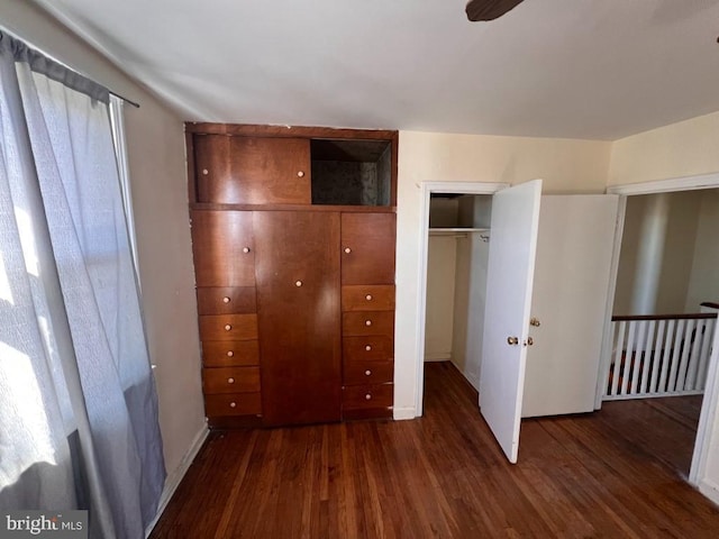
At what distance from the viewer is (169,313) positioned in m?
1.72

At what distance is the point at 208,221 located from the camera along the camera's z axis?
2018mm

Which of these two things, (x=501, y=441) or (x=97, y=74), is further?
(x=501, y=441)

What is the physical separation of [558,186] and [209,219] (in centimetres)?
272

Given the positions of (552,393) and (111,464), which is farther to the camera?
(552,393)

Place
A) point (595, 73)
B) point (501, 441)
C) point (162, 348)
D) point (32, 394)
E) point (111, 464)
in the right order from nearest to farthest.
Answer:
1. point (32, 394)
2. point (111, 464)
3. point (595, 73)
4. point (162, 348)
5. point (501, 441)

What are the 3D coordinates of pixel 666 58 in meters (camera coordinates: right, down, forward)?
(1.28, -0.88, 1.17)

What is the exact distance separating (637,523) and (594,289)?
1.48 metres

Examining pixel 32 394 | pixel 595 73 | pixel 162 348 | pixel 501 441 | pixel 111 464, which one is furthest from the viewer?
pixel 501 441

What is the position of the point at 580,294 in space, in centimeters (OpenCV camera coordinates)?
(178, 20, 227)

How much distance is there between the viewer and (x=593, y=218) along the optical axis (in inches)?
86.1

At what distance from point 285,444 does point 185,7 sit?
2471mm

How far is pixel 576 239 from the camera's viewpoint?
2.20 m

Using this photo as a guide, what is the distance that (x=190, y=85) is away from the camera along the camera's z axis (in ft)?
4.79

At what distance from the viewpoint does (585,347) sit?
92.4 inches

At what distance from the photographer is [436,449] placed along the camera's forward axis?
2055 mm

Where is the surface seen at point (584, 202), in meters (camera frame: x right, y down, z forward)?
(1.73, -0.51, 2.16)

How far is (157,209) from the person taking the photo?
1.63 metres

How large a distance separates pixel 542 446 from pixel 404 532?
1.27 metres

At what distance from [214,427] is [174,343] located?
0.91 meters

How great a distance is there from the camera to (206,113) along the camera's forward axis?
1.81 meters

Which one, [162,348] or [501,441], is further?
[501,441]

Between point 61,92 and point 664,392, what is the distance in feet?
15.5
